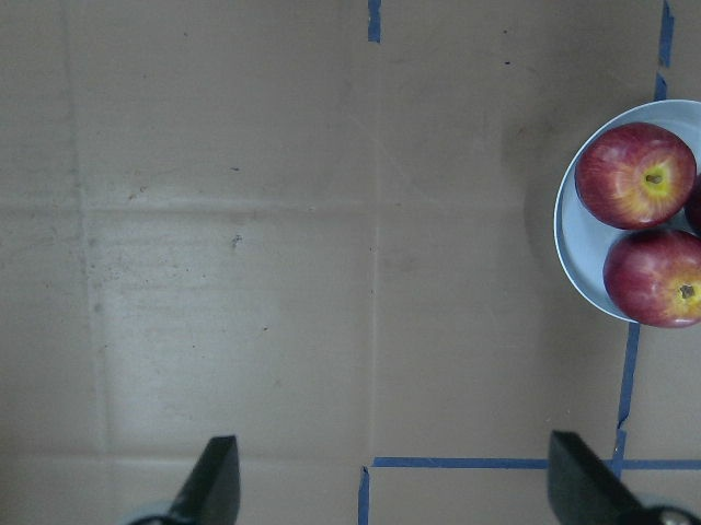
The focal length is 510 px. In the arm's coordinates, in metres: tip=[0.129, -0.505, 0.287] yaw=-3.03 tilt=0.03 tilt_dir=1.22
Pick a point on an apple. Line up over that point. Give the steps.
Apple: pixel (636, 170)
Where the gripper would land: (372, 289)
Error right in the image ≈ 0.185 m
Error up in the image ≈ 0.097 m
Image right, in the arm's axes = (cos(yaw), sin(yaw)) = (cos(-3.03), sin(-3.03)) = (-0.994, -0.111)
Image up, in the arm's axes = (-sin(yaw), cos(yaw)) = (0.111, -0.994)
Move = error right × image right + error up × image up = 0.185 × (-0.994, -0.111) + 0.097 × (0.111, -0.994) = (-0.173, -0.117) m
Goal = tip + move = (0.129, -0.505) + (-0.173, -0.117) = (-0.044, -0.622) m
Distance to move = √((-0.173)² + (-0.117)²) = 0.209 m
Lined up before moving (within 0.02 m)? 0.209 ≥ 0.02, so no
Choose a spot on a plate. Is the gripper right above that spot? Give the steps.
Plate: pixel (585, 240)
Where the gripper would land: (372, 289)
Error right in the image ≈ 0.180 m
Error up in the image ≈ 0.042 m
Image right, in the arm's axes = (cos(yaw), sin(yaw)) = (cos(-3.03), sin(-3.03)) = (-0.994, -0.111)
Image up, in the arm's axes = (-sin(yaw), cos(yaw)) = (0.111, -0.994)
Move = error right × image right + error up × image up = 0.180 × (-0.994, -0.111) + 0.042 × (0.111, -0.994) = (-0.174, -0.062) m
Goal = tip + move = (0.129, -0.505) + (-0.174, -0.062) = (-0.045, -0.567) m
Distance to move = √((-0.174)² + (-0.062)²) = 0.185 m
Lined up (within 0.02 m)? 0.185 ≥ 0.02, so no
